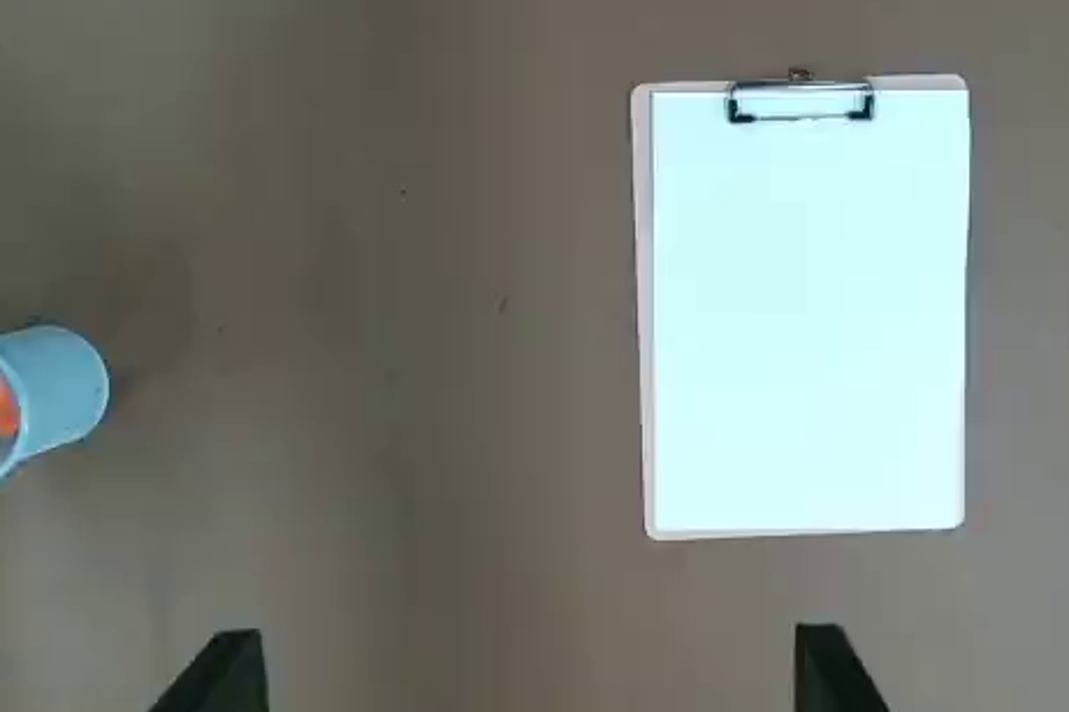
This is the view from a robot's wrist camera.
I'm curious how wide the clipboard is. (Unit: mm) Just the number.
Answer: 223
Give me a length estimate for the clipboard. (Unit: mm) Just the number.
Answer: 313
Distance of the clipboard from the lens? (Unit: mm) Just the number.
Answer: 599
